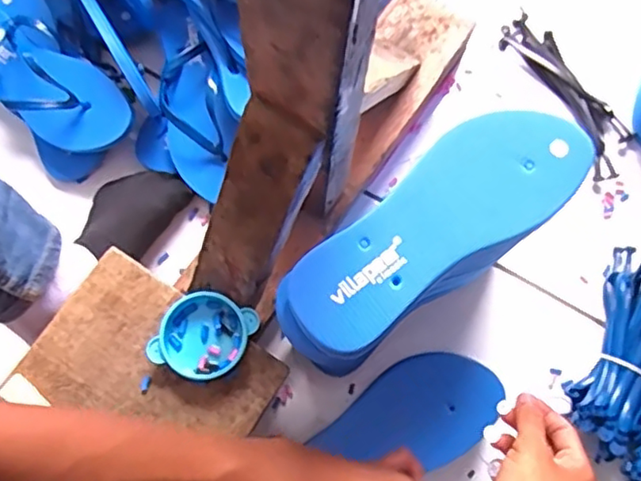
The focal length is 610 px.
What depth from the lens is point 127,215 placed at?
2.012 ft

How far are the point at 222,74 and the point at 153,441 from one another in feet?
1.232

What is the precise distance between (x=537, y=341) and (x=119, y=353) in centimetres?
40.5

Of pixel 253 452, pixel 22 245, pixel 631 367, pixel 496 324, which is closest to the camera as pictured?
pixel 253 452

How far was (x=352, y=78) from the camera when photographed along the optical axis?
1.174 ft

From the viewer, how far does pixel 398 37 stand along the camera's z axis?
64.8 centimetres

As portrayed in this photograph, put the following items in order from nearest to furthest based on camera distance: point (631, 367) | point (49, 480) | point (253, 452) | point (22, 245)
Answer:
point (49, 480) → point (253, 452) → point (22, 245) → point (631, 367)

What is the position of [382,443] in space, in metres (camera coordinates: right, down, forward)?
(0.056, 0.184, 0.558)

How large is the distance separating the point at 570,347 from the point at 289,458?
1.072 feet

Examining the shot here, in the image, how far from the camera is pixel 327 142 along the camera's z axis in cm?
41.9

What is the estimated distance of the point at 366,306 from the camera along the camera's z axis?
1.332 feet

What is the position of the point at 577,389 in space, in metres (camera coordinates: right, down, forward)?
(0.248, 0.143, 0.589)

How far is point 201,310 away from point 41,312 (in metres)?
0.137

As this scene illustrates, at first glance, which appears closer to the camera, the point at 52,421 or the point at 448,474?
the point at 52,421

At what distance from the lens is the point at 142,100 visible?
65.0 cm

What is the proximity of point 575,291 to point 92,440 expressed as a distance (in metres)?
0.485

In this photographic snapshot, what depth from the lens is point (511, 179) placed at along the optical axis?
1.421ft

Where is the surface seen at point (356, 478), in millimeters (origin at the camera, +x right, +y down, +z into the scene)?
(27, 177, 457)

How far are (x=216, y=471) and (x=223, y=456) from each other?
0.011 metres

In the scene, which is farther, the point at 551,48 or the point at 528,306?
the point at 551,48

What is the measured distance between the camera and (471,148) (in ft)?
1.432

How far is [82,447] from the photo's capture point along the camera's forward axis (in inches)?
14.53

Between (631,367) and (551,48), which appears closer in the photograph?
(631,367)
